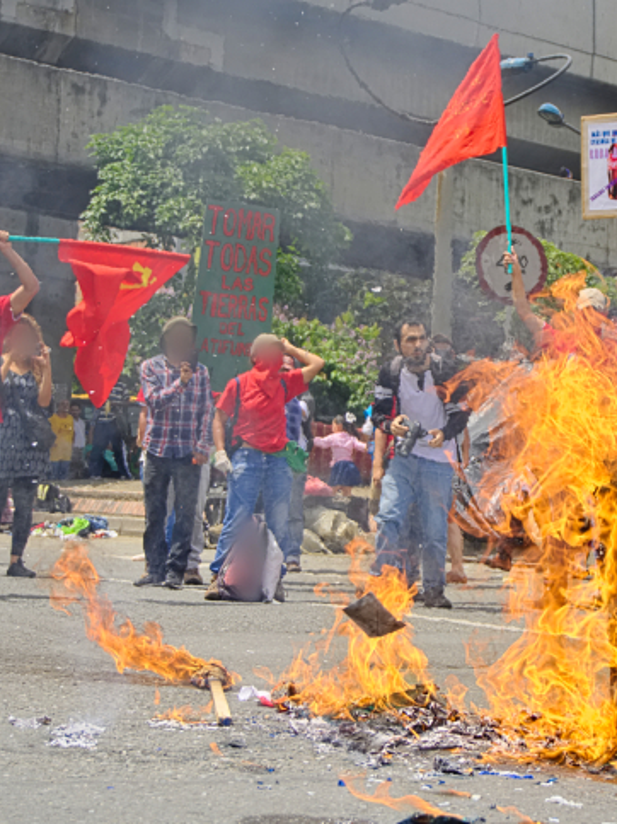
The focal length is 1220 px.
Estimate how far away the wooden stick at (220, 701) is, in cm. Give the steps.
Opposite edges: (214, 677), (226, 726)
Physical size ≈ 17.0 cm
Apparent size = √((226 − 214)² + (726 − 677)²) = 50 px
Depth = focal length × physical size ÷ apparent size = 1220 × 17.0 ÷ 50 = 414.8 cm
